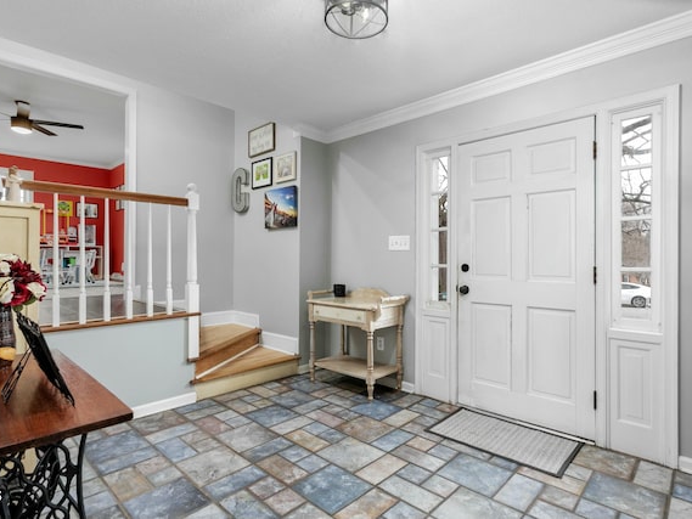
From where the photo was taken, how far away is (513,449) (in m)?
2.38

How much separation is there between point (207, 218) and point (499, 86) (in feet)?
10.9

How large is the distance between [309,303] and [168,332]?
1.19 meters

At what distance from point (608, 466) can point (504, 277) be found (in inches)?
49.5

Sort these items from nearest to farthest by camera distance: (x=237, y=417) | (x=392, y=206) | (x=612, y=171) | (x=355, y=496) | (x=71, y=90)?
1. (x=355, y=496)
2. (x=612, y=171)
3. (x=237, y=417)
4. (x=392, y=206)
5. (x=71, y=90)

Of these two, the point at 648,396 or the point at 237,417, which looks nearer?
the point at 648,396

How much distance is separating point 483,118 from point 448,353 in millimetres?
1822

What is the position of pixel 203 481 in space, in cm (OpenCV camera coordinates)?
(-73, 115, 205)

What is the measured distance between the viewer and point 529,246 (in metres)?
2.73

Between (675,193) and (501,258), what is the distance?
41.2 inches

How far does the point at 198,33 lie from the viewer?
227 centimetres

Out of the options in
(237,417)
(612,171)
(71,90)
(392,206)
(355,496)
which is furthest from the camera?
(71,90)

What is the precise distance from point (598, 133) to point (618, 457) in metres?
1.93

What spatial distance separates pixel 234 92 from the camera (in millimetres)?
3061

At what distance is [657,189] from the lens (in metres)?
2.25

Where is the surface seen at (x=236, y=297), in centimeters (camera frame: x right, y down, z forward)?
(-131, 45, 474)

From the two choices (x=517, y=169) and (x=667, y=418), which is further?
(x=517, y=169)

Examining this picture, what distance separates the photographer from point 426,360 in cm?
329

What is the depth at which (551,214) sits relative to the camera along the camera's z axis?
8.61 feet

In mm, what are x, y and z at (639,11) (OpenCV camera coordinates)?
(1537, -1301, 2055)

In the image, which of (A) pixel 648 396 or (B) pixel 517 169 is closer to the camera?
(A) pixel 648 396

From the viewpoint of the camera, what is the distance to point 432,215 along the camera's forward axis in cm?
331

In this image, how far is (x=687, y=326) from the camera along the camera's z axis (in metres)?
2.12
